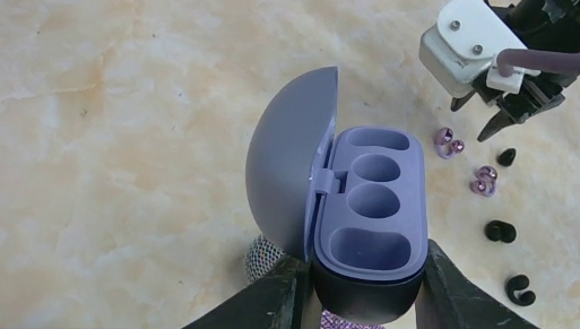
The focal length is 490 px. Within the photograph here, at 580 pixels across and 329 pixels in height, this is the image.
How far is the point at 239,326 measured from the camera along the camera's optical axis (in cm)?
8.1

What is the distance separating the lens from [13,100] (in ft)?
1.101

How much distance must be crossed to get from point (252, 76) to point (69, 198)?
16.6 centimetres

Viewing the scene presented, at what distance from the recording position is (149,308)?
299 millimetres

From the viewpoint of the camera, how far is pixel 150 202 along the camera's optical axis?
33.0 cm

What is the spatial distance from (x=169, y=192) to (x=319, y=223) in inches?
9.36

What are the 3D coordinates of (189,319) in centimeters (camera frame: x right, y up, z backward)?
(-5.9, -9.3, -30.1)

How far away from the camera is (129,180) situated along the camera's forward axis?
1.093 feet

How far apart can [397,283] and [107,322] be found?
231mm

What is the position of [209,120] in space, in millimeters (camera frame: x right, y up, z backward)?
(-57, 32, -375)

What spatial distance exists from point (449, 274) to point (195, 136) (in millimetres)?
283

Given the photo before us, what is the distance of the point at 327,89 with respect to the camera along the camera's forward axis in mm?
129

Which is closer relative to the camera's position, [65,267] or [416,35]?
[65,267]

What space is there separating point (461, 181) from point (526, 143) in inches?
4.58

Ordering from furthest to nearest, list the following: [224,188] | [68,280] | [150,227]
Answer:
[224,188], [150,227], [68,280]

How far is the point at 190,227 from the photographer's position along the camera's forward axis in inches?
13.00

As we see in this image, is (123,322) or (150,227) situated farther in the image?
(150,227)

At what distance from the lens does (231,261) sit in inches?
12.88

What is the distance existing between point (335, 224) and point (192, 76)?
0.298 metres

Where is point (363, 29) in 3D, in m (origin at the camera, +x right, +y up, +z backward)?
(0.074, 0.133, -0.484)

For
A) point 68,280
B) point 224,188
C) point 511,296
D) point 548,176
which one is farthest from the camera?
point 548,176

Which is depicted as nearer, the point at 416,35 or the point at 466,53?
the point at 466,53

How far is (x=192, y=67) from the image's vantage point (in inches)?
15.47
